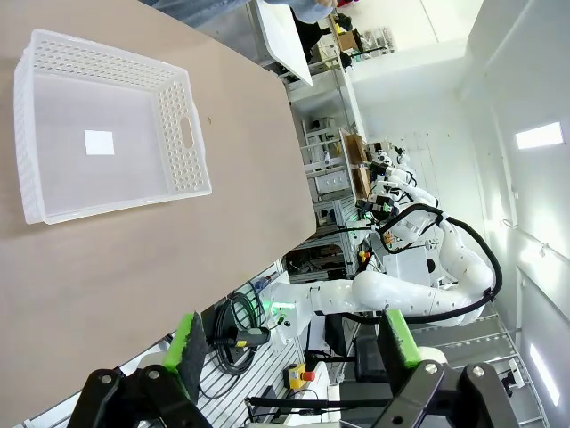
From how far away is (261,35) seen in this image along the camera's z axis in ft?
3.689

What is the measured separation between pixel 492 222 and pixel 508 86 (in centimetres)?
207.2

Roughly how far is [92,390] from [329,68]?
4.339m

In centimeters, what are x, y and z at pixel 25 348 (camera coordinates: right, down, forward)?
(-27.4, 13.6, 24.1)

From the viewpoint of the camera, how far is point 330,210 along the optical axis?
260.3 cm

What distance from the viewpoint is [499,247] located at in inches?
148.73

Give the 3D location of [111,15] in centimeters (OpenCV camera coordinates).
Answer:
(-28.9, -33.9, 40.8)

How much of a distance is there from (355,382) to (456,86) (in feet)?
13.872

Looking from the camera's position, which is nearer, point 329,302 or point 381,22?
point 329,302

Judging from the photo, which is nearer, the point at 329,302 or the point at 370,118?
the point at 329,302

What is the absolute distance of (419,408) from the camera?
0.207 ft

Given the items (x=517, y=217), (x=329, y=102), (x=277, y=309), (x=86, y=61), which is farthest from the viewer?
(x=329, y=102)

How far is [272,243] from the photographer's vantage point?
0.822 m

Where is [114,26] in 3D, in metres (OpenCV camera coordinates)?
(-0.283, -0.319, 0.416)

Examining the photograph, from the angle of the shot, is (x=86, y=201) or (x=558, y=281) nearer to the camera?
(x=86, y=201)

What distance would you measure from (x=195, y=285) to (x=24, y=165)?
345 millimetres

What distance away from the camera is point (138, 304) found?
407 millimetres

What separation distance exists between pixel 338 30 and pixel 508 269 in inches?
153.40

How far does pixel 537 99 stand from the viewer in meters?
2.092

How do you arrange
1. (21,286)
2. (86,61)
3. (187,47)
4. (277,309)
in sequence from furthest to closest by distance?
(277,309) → (187,47) → (86,61) → (21,286)

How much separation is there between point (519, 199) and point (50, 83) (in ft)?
13.018

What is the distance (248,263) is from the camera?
694 mm

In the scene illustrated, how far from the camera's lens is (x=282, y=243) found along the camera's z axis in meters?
0.875
